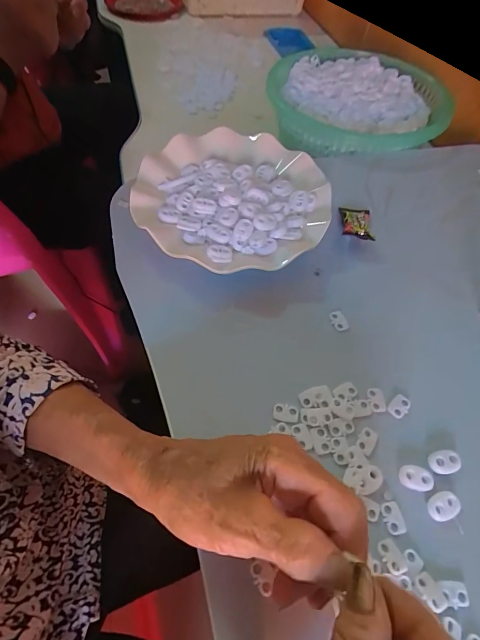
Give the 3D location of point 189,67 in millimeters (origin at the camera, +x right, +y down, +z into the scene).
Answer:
(-89, -445, 636)

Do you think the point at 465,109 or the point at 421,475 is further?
the point at 465,109

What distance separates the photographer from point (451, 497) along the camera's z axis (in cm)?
23.5

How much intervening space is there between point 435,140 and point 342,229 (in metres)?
0.199

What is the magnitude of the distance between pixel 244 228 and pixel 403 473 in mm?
222

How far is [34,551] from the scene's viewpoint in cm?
28.6

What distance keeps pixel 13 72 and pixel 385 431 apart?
63.8 centimetres

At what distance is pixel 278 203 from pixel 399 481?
244mm

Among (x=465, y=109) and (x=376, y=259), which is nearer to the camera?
(x=376, y=259)

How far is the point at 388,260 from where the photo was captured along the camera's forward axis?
345 mm

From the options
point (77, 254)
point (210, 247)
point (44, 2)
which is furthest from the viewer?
point (77, 254)

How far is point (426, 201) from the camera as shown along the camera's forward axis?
384 mm

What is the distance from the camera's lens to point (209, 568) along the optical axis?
21.2 cm

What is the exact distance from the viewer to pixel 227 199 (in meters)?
0.331

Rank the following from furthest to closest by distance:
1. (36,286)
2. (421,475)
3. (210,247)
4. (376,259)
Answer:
1. (36,286)
2. (376,259)
3. (210,247)
4. (421,475)

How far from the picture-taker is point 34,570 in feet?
0.917

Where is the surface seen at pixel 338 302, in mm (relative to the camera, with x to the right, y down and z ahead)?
(88, -16, 322)

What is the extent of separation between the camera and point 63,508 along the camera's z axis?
1.072 ft

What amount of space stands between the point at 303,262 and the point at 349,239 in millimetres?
71

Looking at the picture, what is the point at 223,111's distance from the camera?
2.112ft

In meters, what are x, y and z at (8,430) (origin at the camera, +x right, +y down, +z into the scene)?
(-0.160, 0.076, 0.249)

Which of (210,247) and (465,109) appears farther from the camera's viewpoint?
(465,109)

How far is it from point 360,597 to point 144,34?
94.2cm
